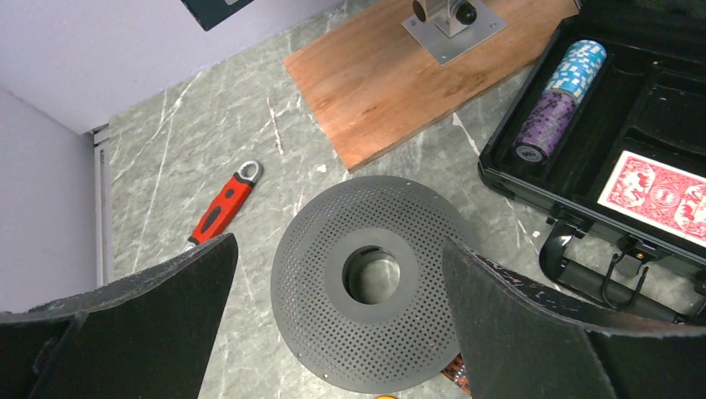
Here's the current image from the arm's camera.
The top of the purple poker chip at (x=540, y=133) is 48 millimeters above the work surface.
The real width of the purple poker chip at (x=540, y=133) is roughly 37 millimeters.
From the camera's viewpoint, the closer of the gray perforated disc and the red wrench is the gray perforated disc.
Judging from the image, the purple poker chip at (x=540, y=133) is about 78 millimeters long.
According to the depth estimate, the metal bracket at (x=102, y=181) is 585 millimeters from the camera.
